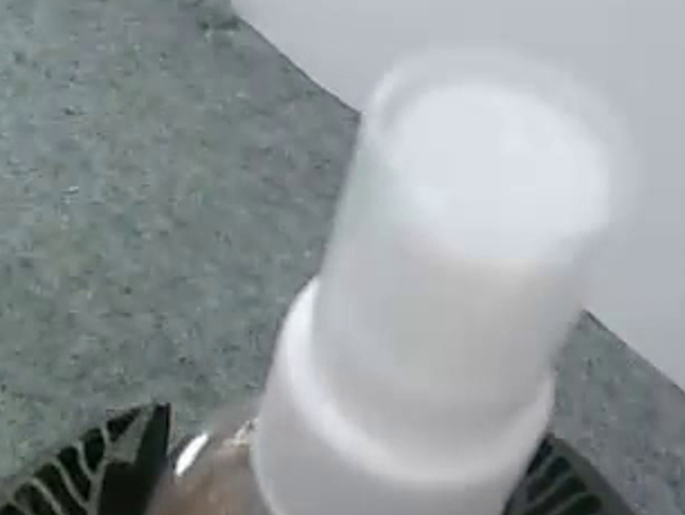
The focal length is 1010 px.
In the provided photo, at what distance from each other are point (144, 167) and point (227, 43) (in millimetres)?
114

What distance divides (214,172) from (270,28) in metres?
0.118

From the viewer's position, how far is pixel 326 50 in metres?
0.480

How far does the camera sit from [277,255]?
388mm

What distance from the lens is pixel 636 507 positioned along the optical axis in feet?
1.201

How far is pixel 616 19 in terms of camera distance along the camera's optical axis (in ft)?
1.271

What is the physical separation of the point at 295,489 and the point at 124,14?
408 millimetres

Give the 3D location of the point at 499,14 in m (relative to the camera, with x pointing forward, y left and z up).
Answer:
(0.417, -0.065, 0.100)

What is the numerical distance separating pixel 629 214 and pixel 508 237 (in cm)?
35.4

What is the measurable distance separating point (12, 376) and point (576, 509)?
0.766 feet

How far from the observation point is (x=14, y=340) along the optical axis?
1.029 feet

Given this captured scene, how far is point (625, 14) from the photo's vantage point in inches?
15.12

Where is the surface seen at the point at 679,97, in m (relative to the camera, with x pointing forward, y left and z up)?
(0.383, -0.126, 0.060)

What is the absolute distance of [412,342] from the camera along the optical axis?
0.082 metres

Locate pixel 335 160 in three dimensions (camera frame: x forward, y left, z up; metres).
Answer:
(0.447, 0.003, 0.043)

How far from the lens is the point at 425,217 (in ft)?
0.246

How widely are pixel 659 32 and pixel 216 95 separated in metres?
0.188

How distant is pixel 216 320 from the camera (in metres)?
0.352
